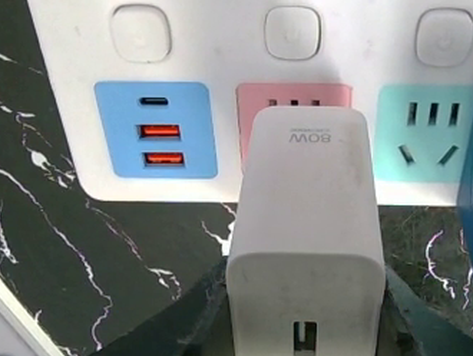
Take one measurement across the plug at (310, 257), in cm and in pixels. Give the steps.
Physical span ~ 3.0 cm
Endpoints: (230, 257), (381, 257)
Apparent span = 381 - 230 = 151 px
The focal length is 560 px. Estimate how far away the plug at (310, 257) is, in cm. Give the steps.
Distance from the camera = focal length * physical span / apparent span = 560 * 3.0 / 151 = 11.1 cm
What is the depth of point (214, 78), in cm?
16.1
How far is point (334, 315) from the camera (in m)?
0.116
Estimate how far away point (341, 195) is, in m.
0.122
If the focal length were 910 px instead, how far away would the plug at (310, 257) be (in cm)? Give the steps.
Distance from the camera = focal length * physical span / apparent span = 910 * 3.0 / 151 = 18.1 cm
